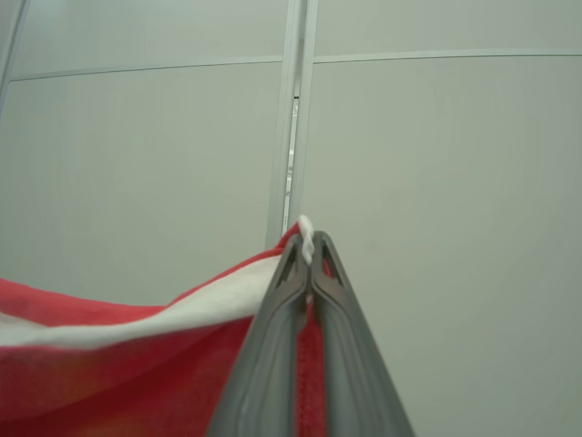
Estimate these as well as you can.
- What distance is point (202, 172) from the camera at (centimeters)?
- Close to 79.5 cm.
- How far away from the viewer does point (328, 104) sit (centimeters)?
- Somewhere near 75.4 cm.
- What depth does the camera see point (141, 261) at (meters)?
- Roughly 0.794 m.
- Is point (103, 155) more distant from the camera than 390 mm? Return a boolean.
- True
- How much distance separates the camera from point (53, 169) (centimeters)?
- 90.3 cm from the camera.
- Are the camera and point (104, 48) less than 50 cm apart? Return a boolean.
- False
